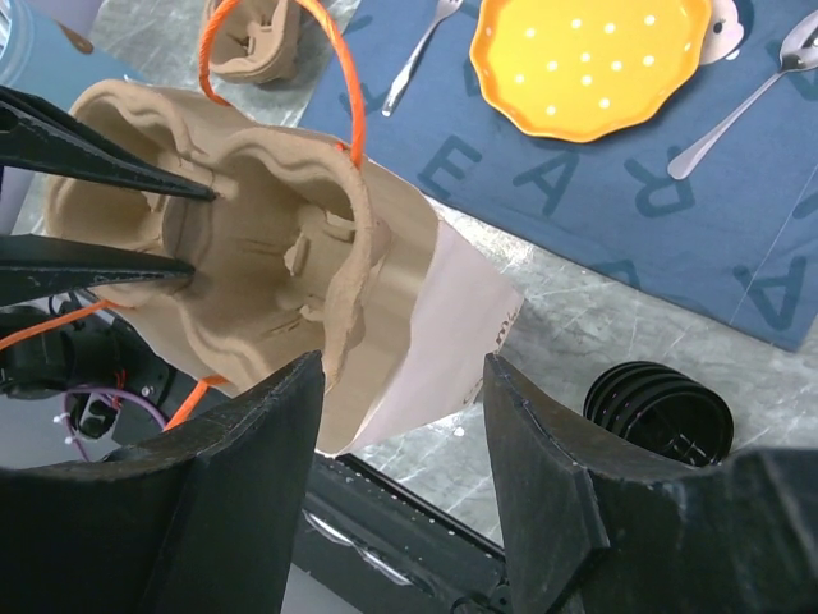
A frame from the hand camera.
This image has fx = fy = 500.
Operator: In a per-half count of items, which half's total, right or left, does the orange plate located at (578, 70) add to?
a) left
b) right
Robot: b
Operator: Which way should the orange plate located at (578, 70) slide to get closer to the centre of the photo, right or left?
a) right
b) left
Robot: b
